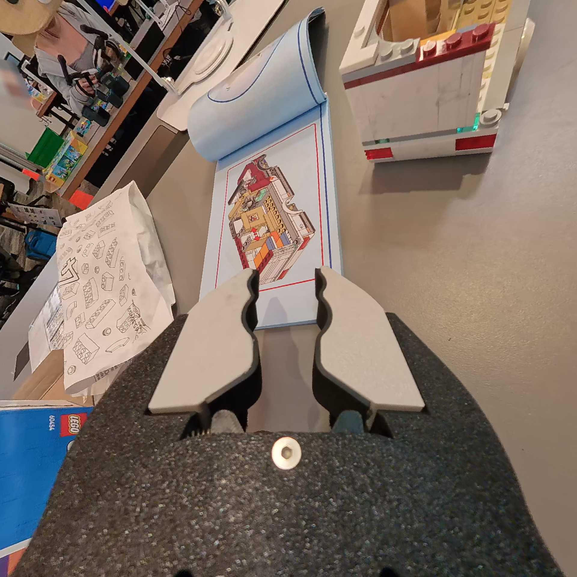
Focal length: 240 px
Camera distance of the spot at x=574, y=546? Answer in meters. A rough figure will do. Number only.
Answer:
0.08
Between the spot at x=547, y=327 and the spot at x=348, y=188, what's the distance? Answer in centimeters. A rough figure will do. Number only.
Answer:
13
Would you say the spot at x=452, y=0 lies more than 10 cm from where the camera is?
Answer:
Yes
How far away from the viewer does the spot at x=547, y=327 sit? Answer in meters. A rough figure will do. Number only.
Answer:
0.10
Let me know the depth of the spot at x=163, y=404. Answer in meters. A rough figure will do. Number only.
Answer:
0.06
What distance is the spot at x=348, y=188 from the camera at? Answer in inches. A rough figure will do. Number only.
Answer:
7
